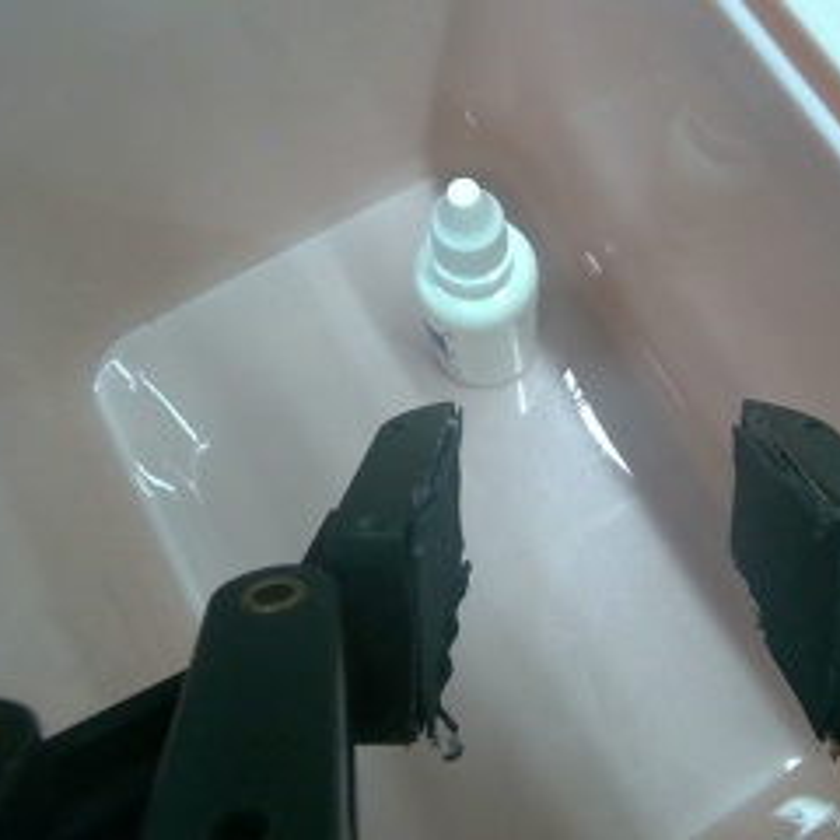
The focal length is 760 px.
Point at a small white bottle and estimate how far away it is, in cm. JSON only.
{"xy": [477, 257], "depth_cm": 16.2}
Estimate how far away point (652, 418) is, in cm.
22.4
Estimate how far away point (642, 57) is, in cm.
14.8
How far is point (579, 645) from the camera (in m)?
0.210
